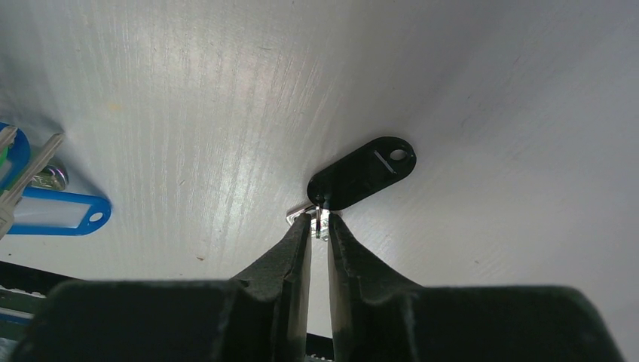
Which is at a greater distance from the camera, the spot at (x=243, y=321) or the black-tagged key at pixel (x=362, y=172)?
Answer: The black-tagged key at pixel (x=362, y=172)
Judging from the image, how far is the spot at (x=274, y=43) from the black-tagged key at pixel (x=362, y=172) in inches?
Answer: Roughly 2.3 in
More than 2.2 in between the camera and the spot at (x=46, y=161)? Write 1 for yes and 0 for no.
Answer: 1
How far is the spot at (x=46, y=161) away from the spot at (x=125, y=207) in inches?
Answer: Roughly 1.6 in
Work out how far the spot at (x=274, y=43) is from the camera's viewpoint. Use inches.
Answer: Roughly 4.0 in
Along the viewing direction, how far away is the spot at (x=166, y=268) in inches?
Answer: Roughly 8.0 in
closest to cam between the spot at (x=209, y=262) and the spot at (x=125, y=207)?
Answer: The spot at (x=125, y=207)
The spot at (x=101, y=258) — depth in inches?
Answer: Roughly 7.9 in
